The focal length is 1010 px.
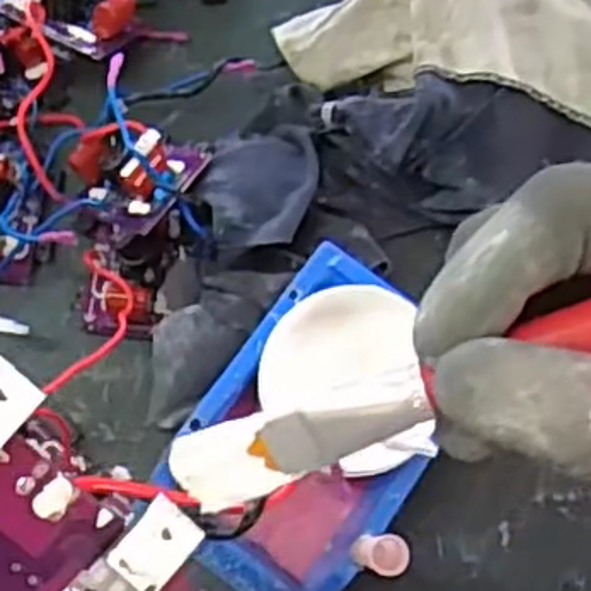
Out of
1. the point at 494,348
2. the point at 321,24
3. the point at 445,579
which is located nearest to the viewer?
the point at 494,348

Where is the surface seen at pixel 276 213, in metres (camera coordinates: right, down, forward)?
(-0.011, -0.048, 0.596)

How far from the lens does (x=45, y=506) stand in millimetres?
242

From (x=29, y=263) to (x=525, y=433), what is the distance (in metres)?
0.50

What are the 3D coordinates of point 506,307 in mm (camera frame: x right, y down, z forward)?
(45, 3, 216)

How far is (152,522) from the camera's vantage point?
0.25m

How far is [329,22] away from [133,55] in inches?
5.51

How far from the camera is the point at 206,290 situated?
1.965 feet

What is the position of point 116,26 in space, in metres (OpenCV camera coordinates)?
(-0.116, -0.174, 0.651)

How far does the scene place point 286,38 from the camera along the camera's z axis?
0.65 metres

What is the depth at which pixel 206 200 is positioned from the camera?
0.60m

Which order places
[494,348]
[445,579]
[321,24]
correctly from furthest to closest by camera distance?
[321,24], [445,579], [494,348]

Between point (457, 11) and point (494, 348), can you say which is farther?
point (457, 11)

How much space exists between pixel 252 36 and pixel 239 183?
0.15 meters

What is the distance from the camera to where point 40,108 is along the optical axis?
67.0 centimetres

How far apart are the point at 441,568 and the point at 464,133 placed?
25.4 centimetres

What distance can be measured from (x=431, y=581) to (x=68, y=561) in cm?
38.0

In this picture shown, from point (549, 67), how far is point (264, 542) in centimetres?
32.7

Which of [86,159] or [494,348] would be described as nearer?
[494,348]

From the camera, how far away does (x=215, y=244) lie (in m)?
0.59

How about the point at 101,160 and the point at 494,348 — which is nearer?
the point at 494,348

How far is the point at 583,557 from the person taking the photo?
584 millimetres

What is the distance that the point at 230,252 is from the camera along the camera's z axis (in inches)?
23.17
